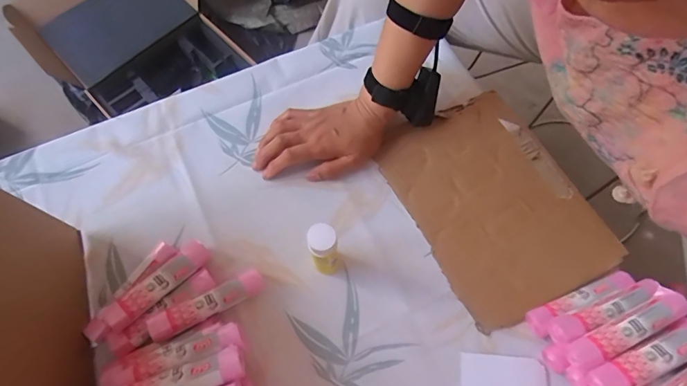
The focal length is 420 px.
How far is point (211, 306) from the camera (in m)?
0.439
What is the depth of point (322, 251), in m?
0.432
